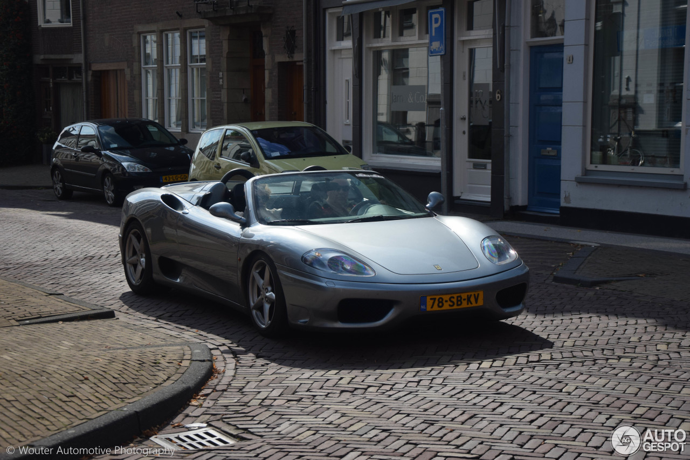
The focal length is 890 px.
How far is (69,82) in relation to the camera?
3038 centimetres

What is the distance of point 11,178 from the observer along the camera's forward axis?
24703mm

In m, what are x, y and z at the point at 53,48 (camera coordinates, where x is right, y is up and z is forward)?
(-9.84, 6.14, 30.03)

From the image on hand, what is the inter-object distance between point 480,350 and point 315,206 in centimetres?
181

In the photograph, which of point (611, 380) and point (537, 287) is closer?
point (611, 380)

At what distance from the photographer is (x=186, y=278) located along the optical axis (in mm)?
7820

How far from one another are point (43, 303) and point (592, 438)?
507 cm

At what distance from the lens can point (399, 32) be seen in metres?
17.1

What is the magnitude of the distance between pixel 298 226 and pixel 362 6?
1125 cm

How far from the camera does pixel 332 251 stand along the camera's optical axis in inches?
246

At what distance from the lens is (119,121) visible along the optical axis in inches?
723

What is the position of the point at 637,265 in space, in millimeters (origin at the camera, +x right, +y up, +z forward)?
(3151, -377, 9562)

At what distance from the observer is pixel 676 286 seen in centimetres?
848

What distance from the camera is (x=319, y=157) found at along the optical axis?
538 inches

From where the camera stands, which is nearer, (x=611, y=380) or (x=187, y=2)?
(x=611, y=380)

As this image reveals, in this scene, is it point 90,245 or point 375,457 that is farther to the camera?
point 90,245

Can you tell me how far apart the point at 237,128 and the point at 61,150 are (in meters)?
6.52

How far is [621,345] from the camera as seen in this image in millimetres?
6293

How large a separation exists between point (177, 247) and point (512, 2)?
8.29m

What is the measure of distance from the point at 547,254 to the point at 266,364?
550 cm

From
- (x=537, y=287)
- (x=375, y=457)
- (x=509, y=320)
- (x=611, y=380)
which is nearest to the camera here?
(x=375, y=457)

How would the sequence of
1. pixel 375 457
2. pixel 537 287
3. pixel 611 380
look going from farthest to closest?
pixel 537 287 → pixel 611 380 → pixel 375 457

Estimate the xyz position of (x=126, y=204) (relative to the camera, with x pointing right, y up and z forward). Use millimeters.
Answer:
(-2188, 260, 8922)
